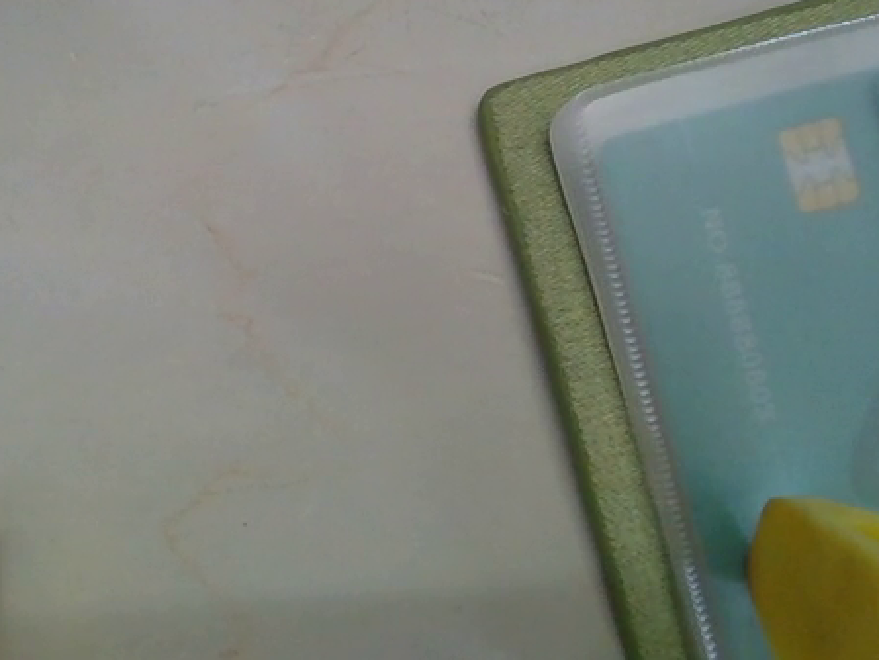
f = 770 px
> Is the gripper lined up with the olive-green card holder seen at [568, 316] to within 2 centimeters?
no
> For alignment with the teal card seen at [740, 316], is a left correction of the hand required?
no
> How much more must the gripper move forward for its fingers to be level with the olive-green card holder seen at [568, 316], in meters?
0.020 meters
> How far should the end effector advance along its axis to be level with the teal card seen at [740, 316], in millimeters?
20 millimeters
